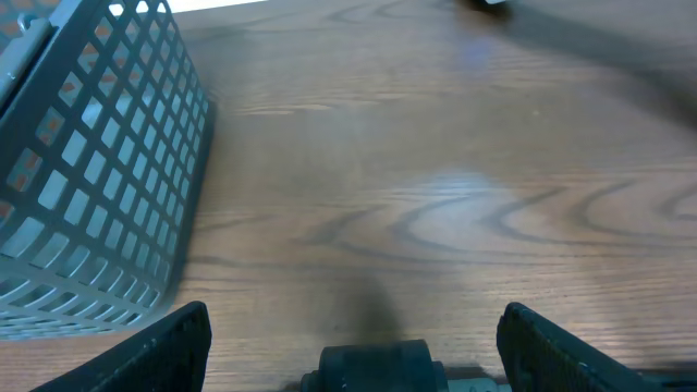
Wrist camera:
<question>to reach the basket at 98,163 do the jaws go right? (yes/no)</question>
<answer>no</answer>
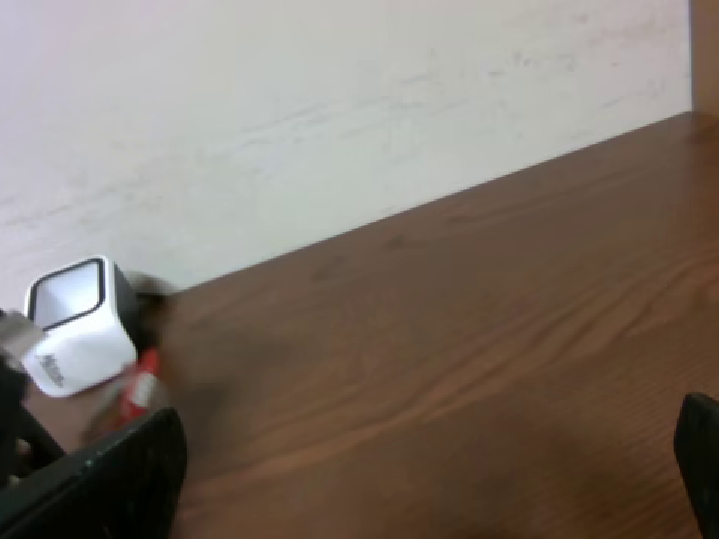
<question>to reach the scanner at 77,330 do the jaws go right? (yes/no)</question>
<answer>no</answer>
